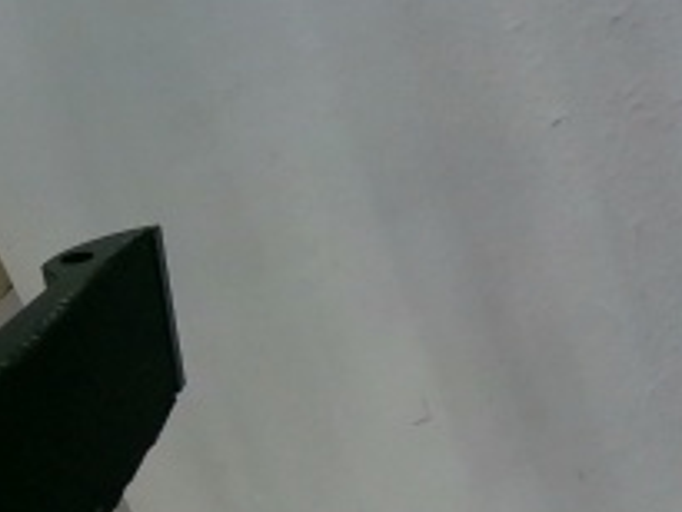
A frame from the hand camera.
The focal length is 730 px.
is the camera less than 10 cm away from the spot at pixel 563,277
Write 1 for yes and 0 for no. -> 0
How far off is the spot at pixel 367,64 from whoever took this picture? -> ~20.7 cm.
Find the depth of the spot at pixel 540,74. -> ~20.2 cm.
